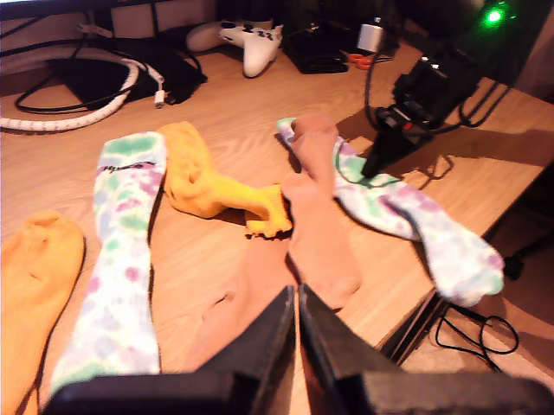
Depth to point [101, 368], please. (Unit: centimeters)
24 cm.
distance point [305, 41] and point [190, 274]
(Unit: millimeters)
522 mm.
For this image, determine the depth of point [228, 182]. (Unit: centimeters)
36 cm.
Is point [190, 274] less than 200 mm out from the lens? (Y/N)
N.
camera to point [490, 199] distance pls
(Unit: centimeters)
46 cm.
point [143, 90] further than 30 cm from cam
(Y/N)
Y.
